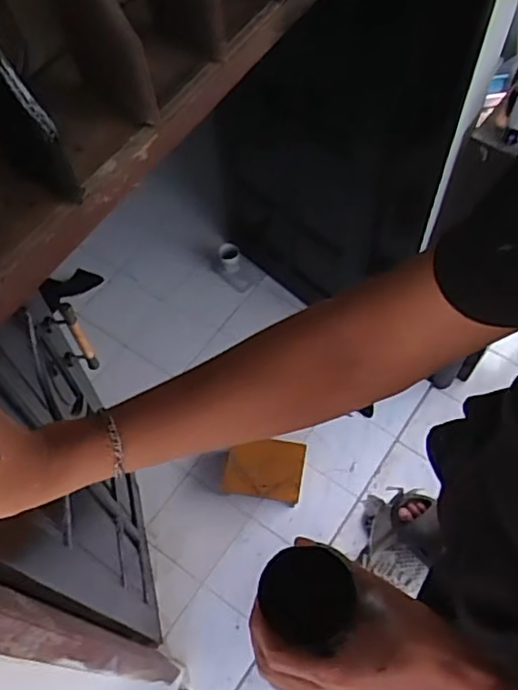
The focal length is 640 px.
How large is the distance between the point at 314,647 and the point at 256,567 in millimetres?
2021

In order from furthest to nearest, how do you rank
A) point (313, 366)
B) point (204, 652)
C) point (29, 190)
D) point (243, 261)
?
point (243, 261)
point (204, 652)
point (29, 190)
point (313, 366)

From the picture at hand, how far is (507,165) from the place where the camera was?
1.565 metres

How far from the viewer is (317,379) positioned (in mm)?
427

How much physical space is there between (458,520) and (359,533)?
179.2 cm

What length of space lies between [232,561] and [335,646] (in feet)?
6.522

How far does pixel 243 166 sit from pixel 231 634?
5.238 feet

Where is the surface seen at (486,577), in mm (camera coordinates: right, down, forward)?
(191, 196, 539)

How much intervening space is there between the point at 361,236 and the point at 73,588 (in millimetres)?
1608

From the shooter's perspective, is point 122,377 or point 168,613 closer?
point 168,613

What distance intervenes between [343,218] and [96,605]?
1573mm

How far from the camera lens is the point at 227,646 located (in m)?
2.169

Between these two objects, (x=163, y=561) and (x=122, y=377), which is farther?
(x=122, y=377)

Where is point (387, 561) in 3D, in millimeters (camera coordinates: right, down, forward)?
(273, 460, 1359)

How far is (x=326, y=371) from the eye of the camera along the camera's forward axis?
424 millimetres

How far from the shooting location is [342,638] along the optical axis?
15.44 inches

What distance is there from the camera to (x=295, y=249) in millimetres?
2542

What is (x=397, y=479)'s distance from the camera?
2.311 metres

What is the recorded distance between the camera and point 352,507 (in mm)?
2312

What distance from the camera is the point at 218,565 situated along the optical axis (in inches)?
89.09

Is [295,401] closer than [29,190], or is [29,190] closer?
[295,401]

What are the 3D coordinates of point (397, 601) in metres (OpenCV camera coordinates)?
(0.090, 0.167, 0.417)

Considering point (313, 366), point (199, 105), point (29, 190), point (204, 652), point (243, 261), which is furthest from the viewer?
point (243, 261)
